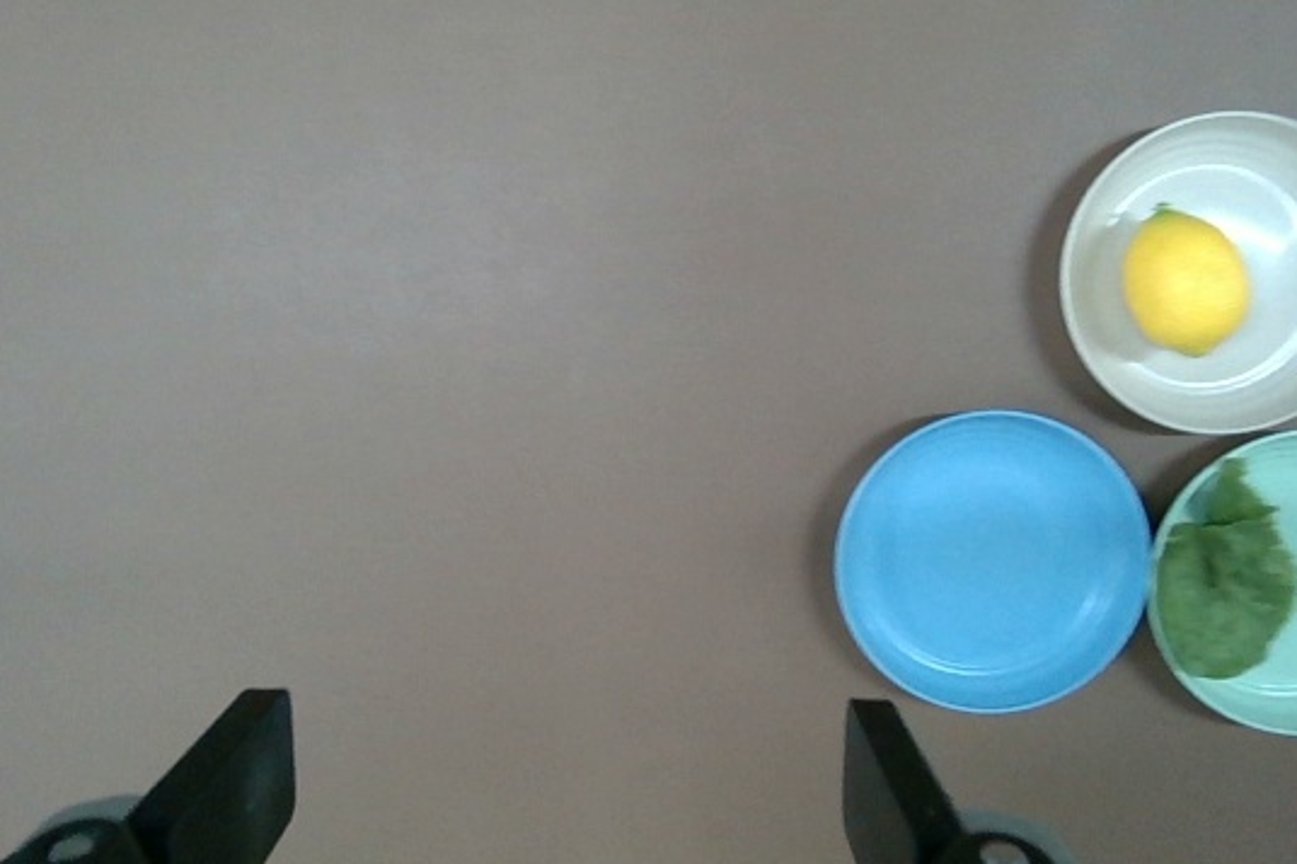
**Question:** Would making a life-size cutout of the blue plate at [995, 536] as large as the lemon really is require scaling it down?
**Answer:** yes

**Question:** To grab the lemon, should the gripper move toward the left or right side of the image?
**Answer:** right

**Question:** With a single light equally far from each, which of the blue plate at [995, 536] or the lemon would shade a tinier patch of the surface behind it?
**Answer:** the lemon

